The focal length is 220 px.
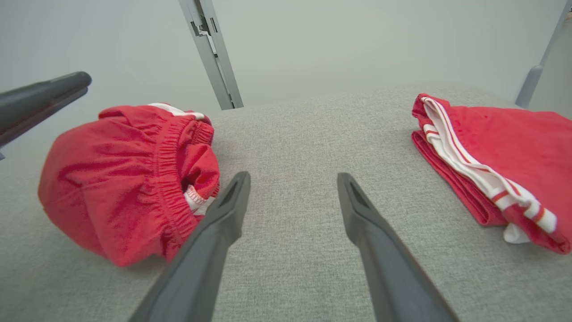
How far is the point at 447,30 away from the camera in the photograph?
594mm

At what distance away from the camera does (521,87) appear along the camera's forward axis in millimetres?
688

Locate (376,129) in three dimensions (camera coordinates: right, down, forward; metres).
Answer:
(0.114, -0.038, 0.280)

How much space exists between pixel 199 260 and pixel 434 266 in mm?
158

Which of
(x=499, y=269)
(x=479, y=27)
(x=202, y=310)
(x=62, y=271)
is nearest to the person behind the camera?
(x=202, y=310)

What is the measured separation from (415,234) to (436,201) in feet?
0.133

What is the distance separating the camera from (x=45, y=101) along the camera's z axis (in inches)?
5.39

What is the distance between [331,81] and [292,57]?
0.140 meters

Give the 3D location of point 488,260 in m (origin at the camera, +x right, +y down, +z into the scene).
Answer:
(0.138, 0.069, 0.145)

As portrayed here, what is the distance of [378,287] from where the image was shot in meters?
0.063

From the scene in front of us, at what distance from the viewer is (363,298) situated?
14.2 cm

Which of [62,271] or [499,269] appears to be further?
[62,271]

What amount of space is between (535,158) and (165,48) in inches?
30.79

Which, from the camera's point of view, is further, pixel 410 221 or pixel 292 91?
pixel 292 91

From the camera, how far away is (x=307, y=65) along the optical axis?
0.652m

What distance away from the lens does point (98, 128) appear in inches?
6.41

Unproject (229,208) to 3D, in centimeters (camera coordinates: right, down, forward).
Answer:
(-2.2, 1.9, 8.4)

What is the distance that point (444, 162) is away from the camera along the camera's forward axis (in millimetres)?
208

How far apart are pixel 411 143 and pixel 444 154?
0.044 m

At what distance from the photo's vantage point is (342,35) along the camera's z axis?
1.983 feet

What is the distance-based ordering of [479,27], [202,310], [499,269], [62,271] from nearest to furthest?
[202,310]
[499,269]
[62,271]
[479,27]

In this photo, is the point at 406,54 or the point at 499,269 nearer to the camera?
the point at 499,269

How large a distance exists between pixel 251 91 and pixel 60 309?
63.7 cm
